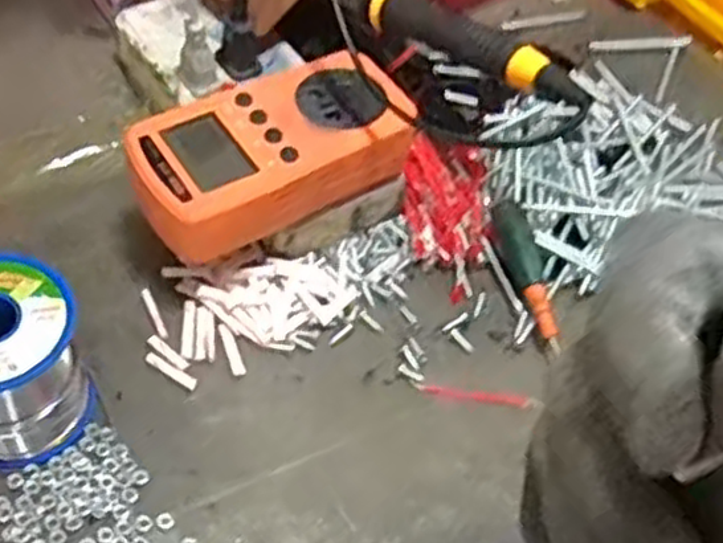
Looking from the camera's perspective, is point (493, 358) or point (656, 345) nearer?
point (656, 345)

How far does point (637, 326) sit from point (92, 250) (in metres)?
0.320

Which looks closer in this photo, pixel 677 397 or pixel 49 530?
pixel 677 397

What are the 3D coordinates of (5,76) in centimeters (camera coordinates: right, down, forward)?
(-21.1, -11.6, 50.7)

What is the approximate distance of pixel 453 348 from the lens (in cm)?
41.1

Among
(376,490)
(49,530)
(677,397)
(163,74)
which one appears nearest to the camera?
(677,397)

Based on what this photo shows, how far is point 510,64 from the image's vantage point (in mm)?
403

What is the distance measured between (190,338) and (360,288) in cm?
8.7

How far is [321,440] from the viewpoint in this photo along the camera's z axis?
1.228 feet

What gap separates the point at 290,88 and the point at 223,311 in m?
0.109

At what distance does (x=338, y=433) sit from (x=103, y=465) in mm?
102

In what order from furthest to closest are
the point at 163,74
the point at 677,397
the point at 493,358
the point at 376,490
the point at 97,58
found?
the point at 97,58
the point at 163,74
the point at 493,358
the point at 376,490
the point at 677,397

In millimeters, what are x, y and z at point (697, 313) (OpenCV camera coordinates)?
(61, 8, 169)

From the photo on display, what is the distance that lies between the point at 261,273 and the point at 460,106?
0.171 m

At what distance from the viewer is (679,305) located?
6.64 inches

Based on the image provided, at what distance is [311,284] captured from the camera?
0.419 meters

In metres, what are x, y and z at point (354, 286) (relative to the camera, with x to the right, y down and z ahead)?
(-0.004, 0.008, 0.424)

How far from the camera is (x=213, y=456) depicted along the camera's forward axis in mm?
362

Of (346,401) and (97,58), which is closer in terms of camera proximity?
(346,401)

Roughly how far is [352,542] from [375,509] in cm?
1.8

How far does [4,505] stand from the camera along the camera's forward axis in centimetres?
33.3

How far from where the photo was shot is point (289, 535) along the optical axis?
344mm

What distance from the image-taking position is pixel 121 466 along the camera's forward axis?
352 mm
